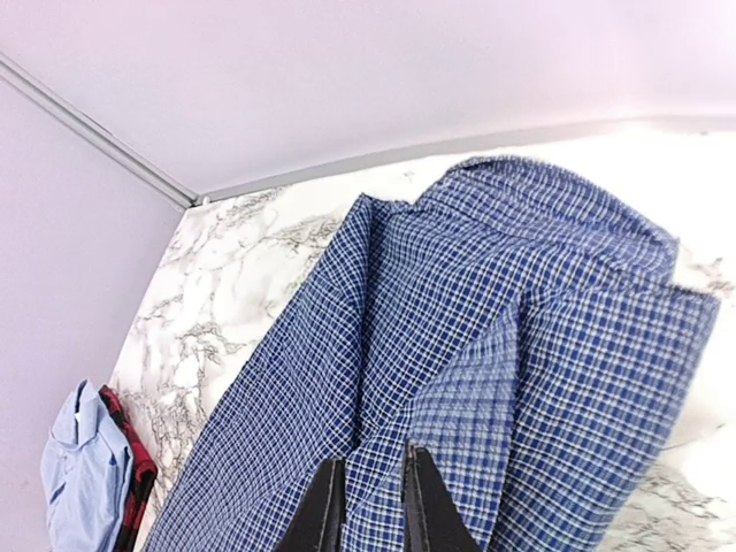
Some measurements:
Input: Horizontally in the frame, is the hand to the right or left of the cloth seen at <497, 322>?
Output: left
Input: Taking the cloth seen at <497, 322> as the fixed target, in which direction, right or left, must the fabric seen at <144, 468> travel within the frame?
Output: right
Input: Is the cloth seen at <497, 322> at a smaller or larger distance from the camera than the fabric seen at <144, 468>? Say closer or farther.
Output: closer
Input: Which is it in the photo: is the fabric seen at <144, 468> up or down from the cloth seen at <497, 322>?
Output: down
